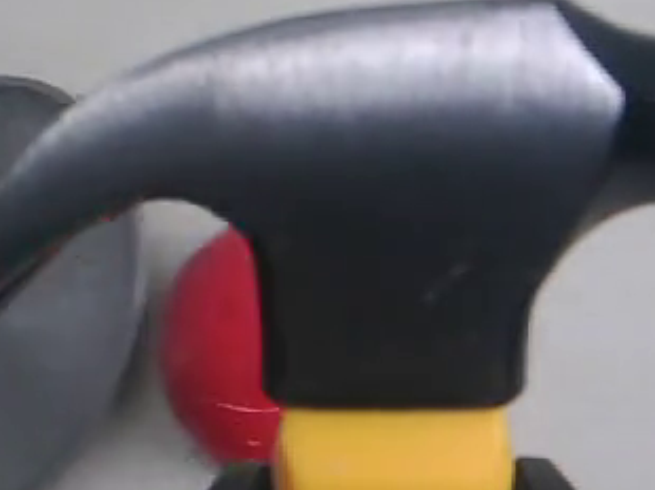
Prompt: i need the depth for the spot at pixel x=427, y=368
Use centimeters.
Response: 9.8 cm

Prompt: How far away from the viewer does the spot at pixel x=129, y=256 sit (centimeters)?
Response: 41.6 cm

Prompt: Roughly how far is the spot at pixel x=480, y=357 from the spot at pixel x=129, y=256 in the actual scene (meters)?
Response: 0.332 m

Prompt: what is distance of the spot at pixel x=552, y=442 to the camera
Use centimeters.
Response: 32.5 cm

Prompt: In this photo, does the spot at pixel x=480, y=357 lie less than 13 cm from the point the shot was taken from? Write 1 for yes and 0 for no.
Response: 1

